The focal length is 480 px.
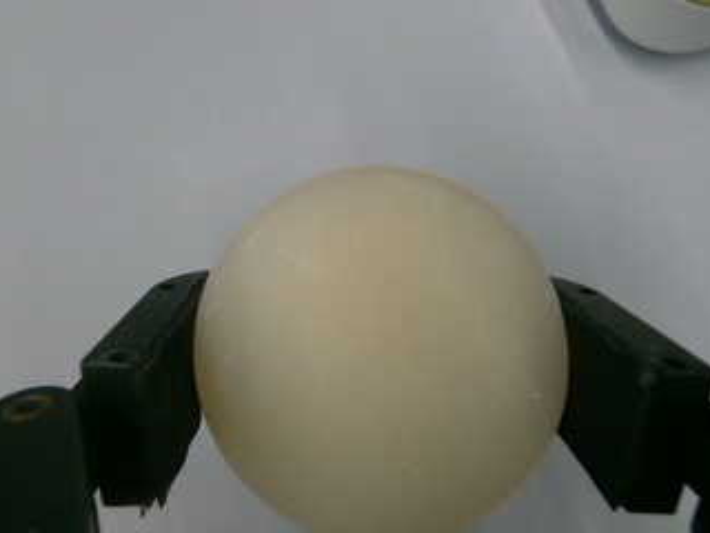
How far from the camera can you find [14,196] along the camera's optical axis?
149 millimetres

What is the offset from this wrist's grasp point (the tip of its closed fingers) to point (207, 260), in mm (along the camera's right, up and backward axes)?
(-47, 10, -34)

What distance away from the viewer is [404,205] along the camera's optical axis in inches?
3.03

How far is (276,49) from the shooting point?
169 mm

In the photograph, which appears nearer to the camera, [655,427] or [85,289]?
[655,427]

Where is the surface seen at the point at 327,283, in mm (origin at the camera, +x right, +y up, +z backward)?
(-4, -3, -73)

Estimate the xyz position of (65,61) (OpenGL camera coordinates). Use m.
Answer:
(-0.103, 0.073, -0.164)

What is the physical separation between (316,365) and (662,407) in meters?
0.05

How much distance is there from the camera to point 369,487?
0.237ft

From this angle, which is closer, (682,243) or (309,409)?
(309,409)

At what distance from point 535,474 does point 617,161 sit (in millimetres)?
102

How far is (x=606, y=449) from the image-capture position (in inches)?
3.04

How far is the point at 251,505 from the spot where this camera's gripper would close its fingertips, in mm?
65

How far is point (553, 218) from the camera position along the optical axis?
0.16 metres

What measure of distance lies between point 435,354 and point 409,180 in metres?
0.03

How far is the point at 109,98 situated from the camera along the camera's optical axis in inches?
6.32

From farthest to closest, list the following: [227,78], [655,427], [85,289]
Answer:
1. [227,78]
2. [85,289]
3. [655,427]

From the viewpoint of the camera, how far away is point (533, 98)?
0.551ft

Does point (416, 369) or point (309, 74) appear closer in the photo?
point (416, 369)

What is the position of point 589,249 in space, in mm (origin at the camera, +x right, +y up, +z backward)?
(72, 5, -154)

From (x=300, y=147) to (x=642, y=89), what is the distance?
0.387ft

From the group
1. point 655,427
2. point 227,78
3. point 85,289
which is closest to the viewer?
point 655,427

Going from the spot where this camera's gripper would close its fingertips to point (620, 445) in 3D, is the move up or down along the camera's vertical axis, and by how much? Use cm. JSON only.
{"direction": "down", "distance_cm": 1.8}

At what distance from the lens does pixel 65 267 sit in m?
0.14

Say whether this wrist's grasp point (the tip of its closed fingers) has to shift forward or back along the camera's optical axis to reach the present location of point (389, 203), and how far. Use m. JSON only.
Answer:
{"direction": "back", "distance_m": 0.035}

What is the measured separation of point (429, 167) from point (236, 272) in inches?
3.85

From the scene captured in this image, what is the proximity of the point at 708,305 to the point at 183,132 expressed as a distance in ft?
0.57
